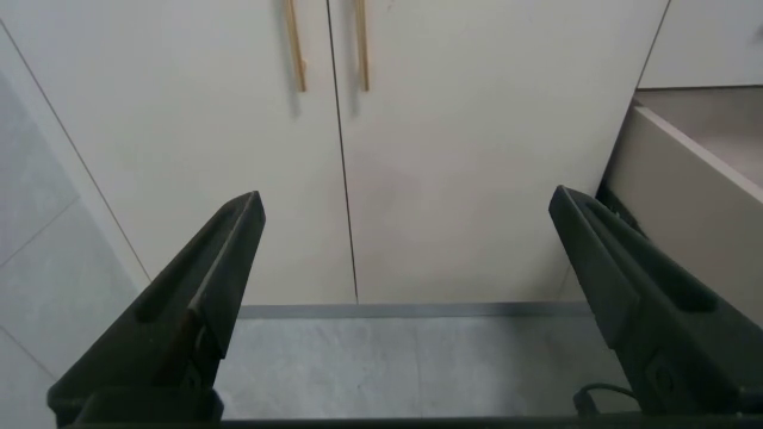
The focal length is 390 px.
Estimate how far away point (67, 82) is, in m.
0.50
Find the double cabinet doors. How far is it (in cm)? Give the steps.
Location: (478, 142)
Opposite edges: (79, 151), (610, 151)
Size in the image = 610 − 79 = 531 px
Actual size ≈ 78.0 cm
Distance = focal length × actual size ÷ size in the image = 390 × 78.0 ÷ 531 = 57.3 cm
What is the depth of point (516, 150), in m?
0.57
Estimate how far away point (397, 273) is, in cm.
71.8
